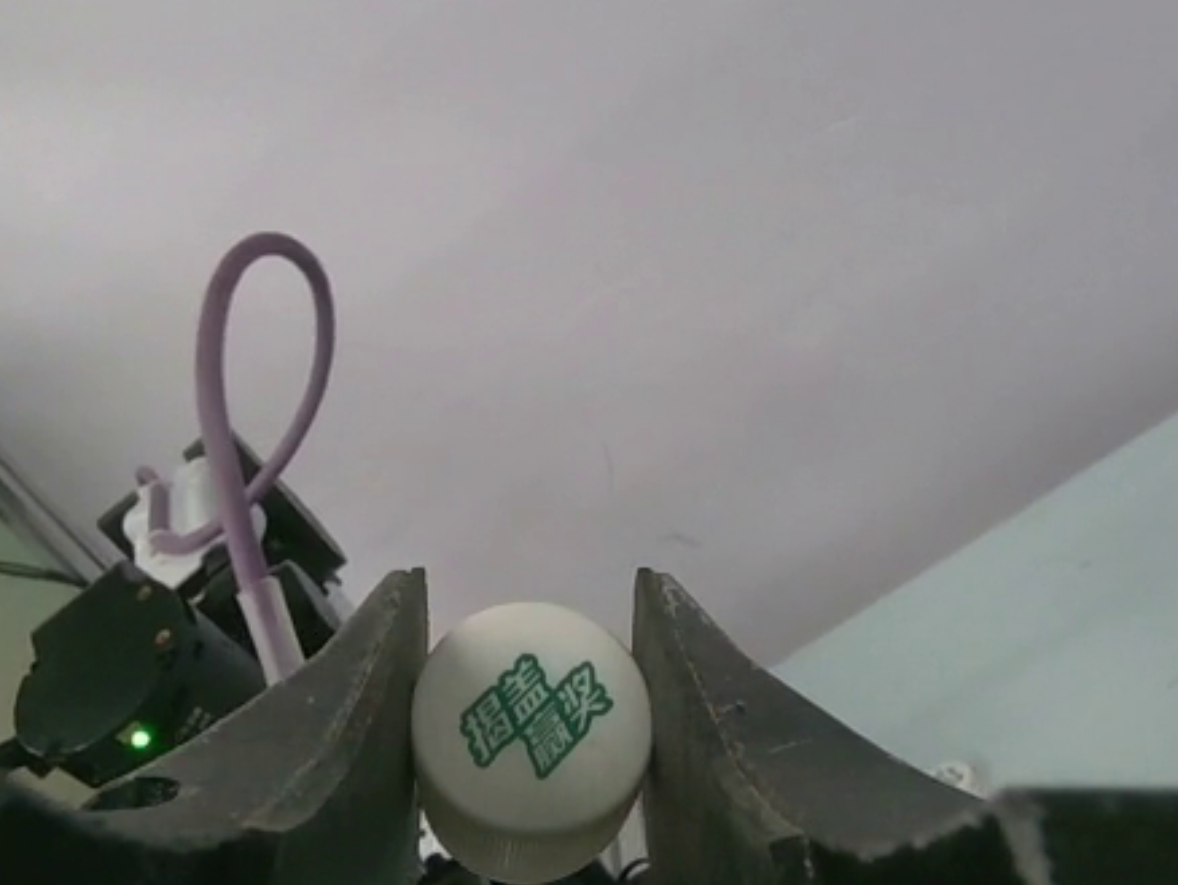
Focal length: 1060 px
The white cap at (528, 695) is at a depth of 12.1 cm.
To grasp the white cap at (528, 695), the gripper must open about 2.7 cm.
